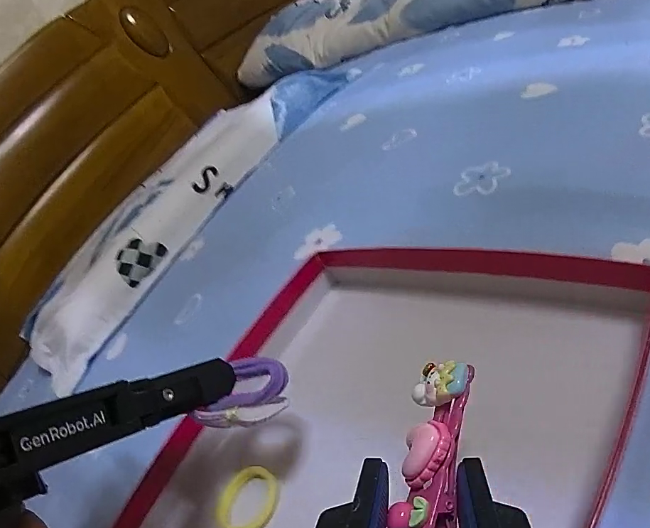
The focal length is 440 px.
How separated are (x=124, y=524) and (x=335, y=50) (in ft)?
3.130

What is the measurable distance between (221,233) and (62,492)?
0.336m

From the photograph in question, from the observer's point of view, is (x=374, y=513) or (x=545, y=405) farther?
(x=545, y=405)

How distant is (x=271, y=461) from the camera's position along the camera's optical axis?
0.677 feet

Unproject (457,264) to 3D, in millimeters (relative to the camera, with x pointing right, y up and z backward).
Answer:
(67, 1, -216)

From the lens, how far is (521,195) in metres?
0.256

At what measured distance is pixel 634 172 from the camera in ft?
0.702

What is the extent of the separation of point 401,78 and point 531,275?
49.8 centimetres

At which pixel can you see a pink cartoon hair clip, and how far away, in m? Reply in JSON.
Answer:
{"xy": [432, 454], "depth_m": 0.113}

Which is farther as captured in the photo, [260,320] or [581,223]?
[260,320]

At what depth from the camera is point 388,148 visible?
419mm

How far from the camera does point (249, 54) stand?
103.7 centimetres

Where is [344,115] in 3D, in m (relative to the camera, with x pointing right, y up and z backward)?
(0.019, 0.210, -0.595)

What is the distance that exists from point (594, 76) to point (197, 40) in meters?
0.988

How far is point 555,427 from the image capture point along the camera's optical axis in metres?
0.138

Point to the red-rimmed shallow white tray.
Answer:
[625, 408]

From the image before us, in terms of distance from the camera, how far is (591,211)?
0.211 m

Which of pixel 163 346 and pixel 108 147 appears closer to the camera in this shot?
pixel 163 346

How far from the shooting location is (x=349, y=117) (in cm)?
57.4

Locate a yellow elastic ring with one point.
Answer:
[246, 502]
